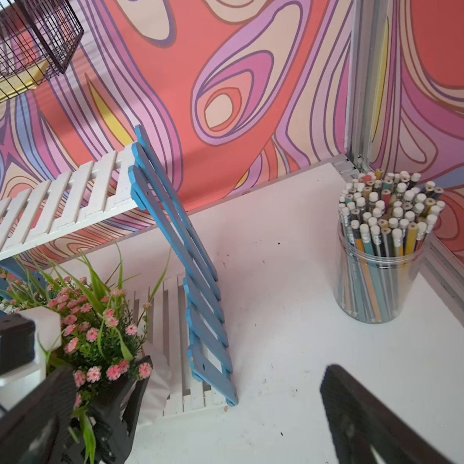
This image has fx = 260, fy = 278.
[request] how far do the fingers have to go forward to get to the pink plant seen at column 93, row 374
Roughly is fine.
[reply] 9 centimeters.
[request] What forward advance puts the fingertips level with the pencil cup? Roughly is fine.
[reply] 18 centimeters.
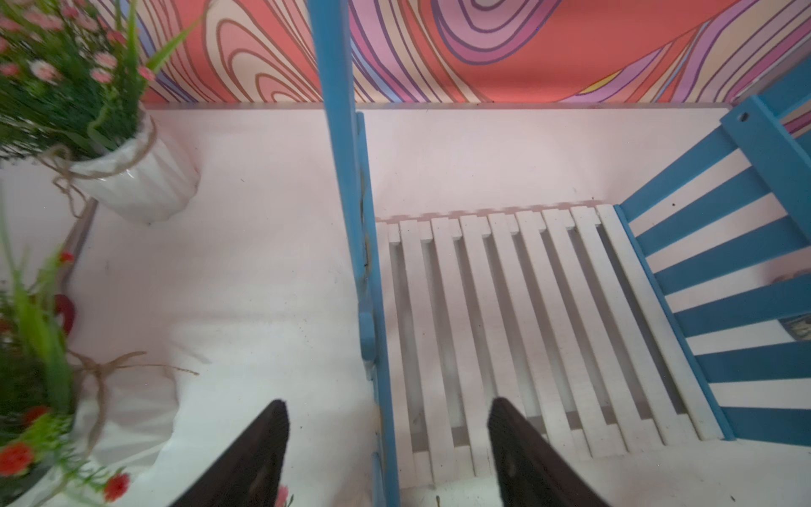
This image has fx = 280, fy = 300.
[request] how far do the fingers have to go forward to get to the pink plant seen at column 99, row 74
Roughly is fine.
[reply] 16 centimeters.
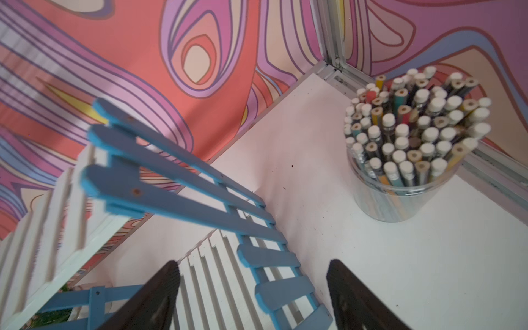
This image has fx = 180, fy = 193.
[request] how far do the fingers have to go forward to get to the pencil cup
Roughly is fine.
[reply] 10 centimeters.
